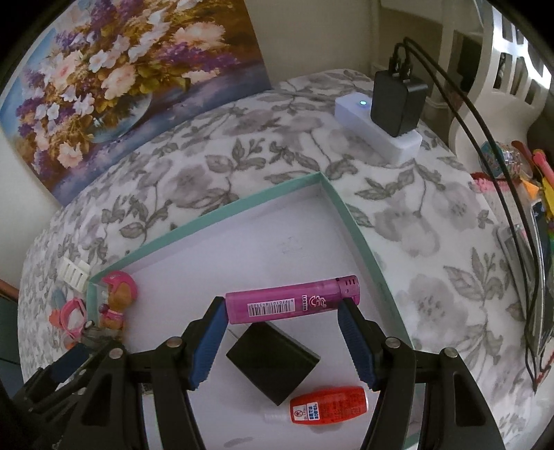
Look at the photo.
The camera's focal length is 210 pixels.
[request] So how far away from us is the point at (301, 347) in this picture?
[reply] 0.124 m
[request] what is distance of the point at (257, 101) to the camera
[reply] 0.293 m
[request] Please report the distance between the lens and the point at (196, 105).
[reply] 0.296 m
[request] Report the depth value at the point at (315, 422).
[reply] 0.105 m
